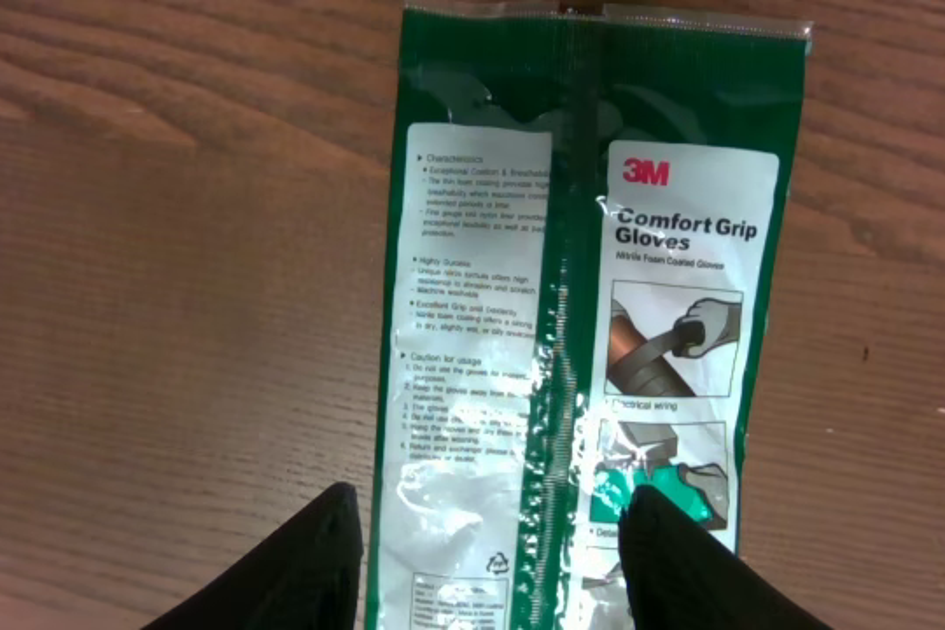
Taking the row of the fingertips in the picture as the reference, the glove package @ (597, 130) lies above it.
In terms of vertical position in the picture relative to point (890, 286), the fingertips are further down.
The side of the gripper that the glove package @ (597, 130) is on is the right.
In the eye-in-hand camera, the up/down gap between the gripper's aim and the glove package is 1.8 in up.
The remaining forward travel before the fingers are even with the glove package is 5.0 in.
